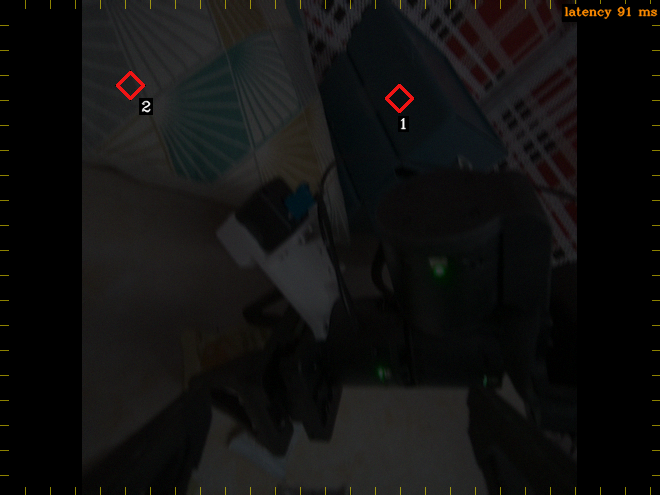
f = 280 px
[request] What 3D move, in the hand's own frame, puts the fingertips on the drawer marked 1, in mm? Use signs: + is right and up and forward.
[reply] [+74, +84, +300]
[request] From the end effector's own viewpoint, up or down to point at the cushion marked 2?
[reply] up
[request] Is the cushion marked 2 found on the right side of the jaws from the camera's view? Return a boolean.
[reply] false
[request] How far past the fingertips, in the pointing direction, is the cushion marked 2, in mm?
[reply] 156
